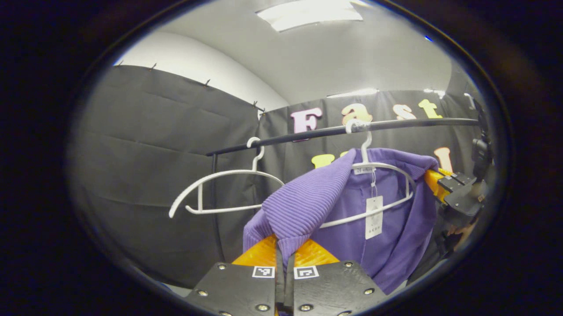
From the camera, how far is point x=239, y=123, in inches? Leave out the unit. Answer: 49
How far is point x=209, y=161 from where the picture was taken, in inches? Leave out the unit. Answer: 38
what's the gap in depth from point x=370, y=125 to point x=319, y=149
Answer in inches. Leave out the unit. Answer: 29
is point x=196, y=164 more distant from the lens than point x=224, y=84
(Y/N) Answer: N
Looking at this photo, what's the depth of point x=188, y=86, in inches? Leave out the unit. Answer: 33
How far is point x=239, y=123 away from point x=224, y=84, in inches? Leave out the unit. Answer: 29
